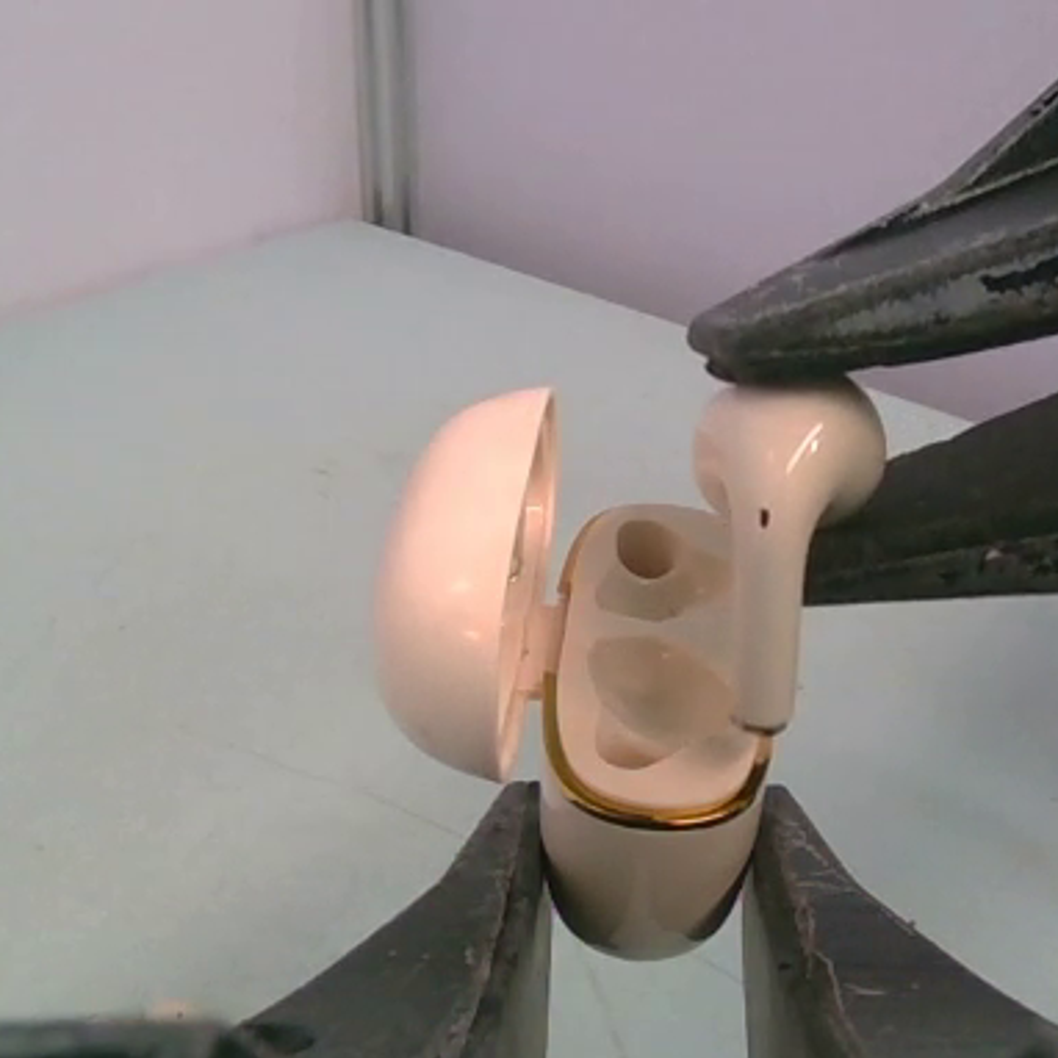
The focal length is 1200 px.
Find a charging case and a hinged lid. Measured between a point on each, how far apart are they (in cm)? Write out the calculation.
Charging case: pixel (610, 652), depth ≈ 11.9 cm
Hinged lid: pixel (463, 566), depth ≈ 10.4 cm
Difference across the image ≈ 1.4 cm
Depth difference = 11.9 - 10.4 = 1.5 cm
Straight-line distance = √(difference across the image² + depth difference²) = √(1.4² + 1.5²) = 2.1 cm
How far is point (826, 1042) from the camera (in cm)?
7.5
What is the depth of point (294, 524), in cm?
53.4
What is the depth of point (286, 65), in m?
0.78
